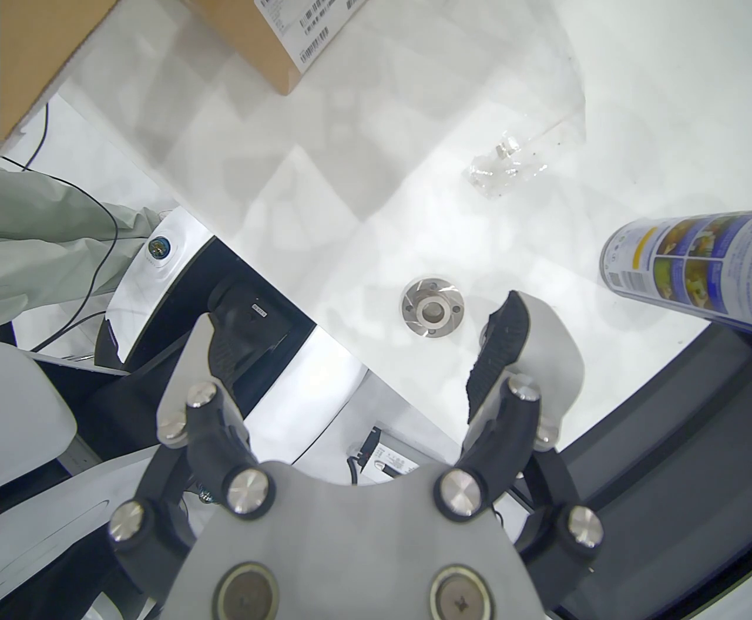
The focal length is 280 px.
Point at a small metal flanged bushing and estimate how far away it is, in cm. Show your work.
Pixel: (432, 304)
Edges: (401, 307), (464, 307)
Apparent size = 464 − 401 = 63 px
Actual size ≈ 5.8 cm
Distance from the camera = focal length × actual size ÷ apparent size = 280 × 5.8 ÷ 63 = 25.8 cm
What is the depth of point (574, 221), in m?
0.228
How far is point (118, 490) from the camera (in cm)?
30.2
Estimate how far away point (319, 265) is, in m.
0.285
